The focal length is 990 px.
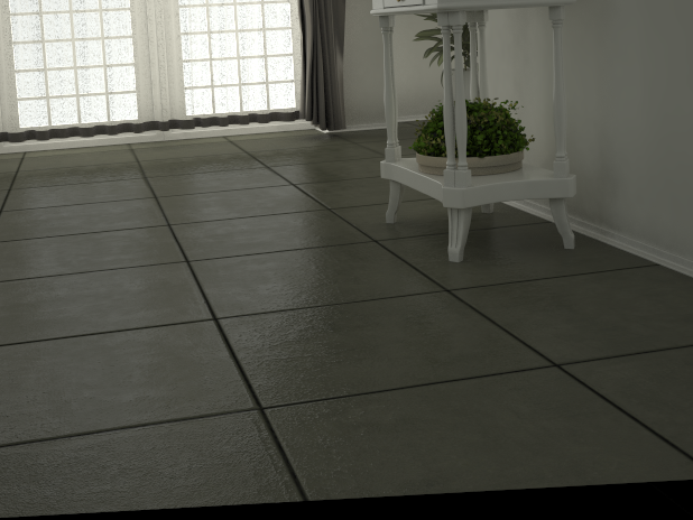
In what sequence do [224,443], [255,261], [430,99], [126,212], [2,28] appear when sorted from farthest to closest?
[430,99]
[2,28]
[126,212]
[255,261]
[224,443]

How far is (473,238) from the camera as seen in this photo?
308 cm

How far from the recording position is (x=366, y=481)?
5.07 ft

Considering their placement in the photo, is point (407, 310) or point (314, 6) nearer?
point (407, 310)

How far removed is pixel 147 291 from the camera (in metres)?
2.65

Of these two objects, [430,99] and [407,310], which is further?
[430,99]

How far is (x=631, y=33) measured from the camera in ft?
8.83

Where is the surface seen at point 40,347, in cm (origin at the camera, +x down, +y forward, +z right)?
(19, 223, -68)

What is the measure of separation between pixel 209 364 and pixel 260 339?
18 cm

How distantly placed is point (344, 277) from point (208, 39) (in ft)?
11.2

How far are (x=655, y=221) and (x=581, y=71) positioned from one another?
0.55 metres

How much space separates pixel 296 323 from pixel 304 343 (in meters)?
0.15

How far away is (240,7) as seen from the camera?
570 cm

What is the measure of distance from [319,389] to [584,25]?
1.59 m

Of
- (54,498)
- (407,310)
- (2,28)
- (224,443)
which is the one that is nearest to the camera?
(54,498)

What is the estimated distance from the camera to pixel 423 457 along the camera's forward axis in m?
1.61

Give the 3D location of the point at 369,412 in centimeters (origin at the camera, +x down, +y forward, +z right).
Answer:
(27, 180, 4)

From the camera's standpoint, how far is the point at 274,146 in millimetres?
5573

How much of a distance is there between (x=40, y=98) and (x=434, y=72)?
256cm

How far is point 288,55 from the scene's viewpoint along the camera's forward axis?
583 cm

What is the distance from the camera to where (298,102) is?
6007mm

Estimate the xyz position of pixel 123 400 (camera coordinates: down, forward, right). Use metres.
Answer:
(0.26, 1.91, -0.42)

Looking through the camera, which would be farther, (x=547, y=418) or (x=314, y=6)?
(x=314, y=6)
